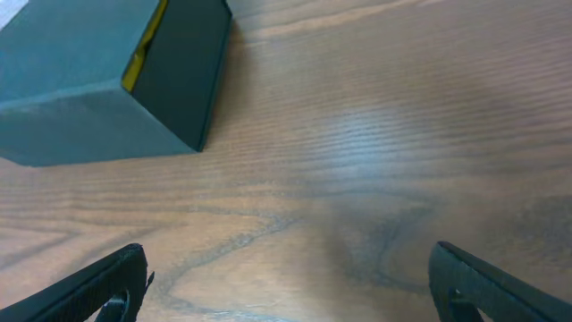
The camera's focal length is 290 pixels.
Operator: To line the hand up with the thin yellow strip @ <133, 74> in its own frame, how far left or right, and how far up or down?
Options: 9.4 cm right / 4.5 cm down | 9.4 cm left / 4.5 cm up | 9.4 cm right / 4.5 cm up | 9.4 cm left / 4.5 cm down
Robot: 9.4 cm left / 4.5 cm up
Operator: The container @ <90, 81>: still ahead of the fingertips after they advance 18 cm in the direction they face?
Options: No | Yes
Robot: No
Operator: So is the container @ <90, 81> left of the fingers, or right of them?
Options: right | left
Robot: left
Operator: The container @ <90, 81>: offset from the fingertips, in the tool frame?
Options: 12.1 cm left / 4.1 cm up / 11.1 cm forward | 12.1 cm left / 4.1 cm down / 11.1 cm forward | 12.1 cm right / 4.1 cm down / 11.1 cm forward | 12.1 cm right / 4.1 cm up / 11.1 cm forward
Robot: 12.1 cm left / 4.1 cm up / 11.1 cm forward
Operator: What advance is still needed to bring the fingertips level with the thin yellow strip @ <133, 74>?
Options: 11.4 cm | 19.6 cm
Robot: 11.4 cm
